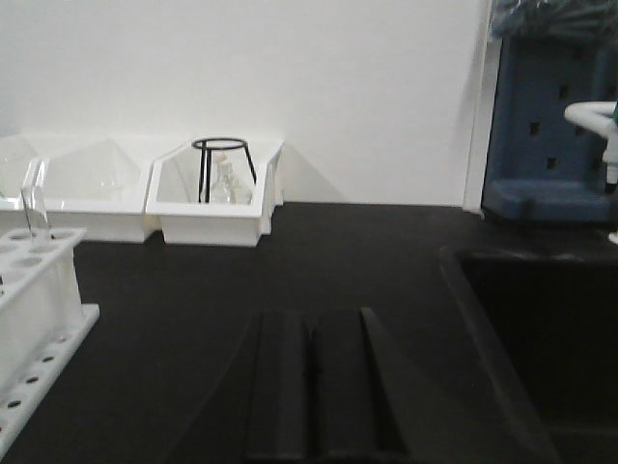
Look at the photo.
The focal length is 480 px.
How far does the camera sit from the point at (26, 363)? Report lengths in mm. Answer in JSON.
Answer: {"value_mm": 385}
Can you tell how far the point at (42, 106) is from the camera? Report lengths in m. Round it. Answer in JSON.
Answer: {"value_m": 0.84}
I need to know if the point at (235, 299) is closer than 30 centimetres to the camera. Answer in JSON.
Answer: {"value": false}
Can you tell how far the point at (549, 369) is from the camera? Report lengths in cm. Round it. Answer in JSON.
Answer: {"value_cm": 67}
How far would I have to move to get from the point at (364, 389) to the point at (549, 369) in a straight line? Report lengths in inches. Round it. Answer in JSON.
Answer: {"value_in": 28}
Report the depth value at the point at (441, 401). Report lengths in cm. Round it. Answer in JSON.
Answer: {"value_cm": 8}
